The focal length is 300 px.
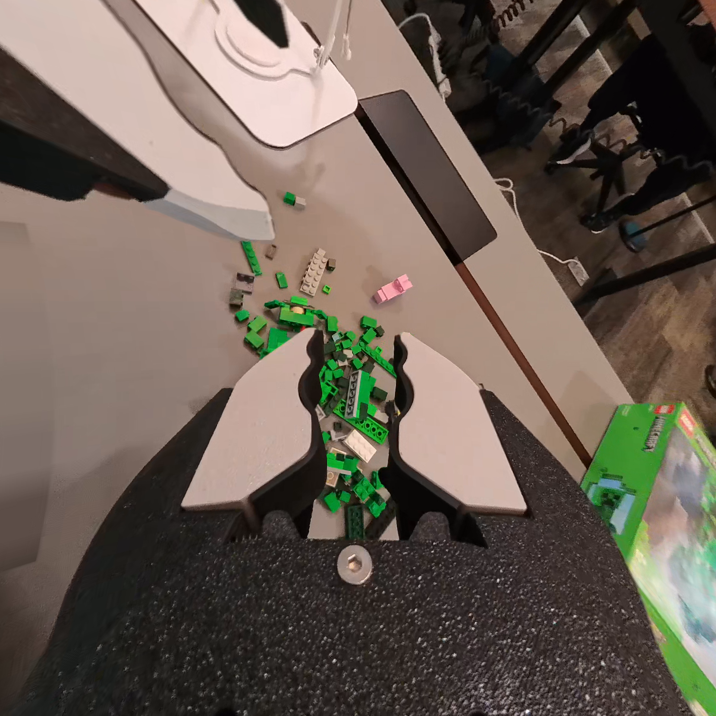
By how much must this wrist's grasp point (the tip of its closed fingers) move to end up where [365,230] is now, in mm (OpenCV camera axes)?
(9, -145, 220)

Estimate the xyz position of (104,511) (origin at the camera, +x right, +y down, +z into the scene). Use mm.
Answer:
(-187, 114, 222)

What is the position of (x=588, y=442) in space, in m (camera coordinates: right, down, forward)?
(0.338, 0.123, 0.440)

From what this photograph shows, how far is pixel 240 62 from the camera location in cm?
33.3

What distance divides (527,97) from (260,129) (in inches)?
73.83

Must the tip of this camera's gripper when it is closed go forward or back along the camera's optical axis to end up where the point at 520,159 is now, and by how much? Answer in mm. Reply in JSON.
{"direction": "forward", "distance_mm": 1627}

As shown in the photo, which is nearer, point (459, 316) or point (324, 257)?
point (324, 257)

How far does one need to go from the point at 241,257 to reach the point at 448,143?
36.8cm

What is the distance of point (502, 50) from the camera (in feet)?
5.007

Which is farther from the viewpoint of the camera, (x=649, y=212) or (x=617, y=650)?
(x=649, y=212)

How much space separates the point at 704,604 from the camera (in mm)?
345

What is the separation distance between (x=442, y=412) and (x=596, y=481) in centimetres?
45.6

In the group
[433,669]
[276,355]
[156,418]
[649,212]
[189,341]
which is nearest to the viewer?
[433,669]

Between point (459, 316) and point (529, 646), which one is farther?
point (459, 316)

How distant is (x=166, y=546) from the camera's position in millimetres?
55

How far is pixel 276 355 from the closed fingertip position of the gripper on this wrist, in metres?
0.046

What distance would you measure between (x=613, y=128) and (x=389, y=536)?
11.206ft

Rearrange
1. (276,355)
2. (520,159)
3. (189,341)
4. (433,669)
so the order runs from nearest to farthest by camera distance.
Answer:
(433,669)
(276,355)
(189,341)
(520,159)

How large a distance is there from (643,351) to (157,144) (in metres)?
2.552

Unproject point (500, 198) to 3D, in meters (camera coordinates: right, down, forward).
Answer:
(0.225, -0.252, 0.474)

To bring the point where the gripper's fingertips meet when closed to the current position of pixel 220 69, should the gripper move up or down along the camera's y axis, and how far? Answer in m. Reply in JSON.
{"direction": "up", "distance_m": 0.304}

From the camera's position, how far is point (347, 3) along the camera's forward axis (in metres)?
0.428

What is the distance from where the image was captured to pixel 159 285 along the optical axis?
0.266 m

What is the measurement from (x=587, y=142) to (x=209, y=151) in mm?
2432

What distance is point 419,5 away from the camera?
1.599 m

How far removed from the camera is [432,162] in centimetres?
43.0

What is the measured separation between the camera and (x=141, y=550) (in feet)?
0.179
